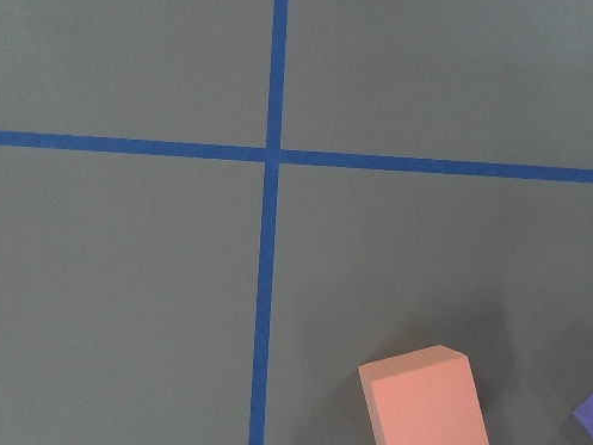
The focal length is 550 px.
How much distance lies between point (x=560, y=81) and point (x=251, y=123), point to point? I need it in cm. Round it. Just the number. 23
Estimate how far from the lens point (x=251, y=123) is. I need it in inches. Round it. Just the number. 15
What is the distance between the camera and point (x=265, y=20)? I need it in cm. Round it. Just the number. 40
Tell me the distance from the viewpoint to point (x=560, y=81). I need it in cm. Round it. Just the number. 40
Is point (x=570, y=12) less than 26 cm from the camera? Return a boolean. false
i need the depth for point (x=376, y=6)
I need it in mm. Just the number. 403
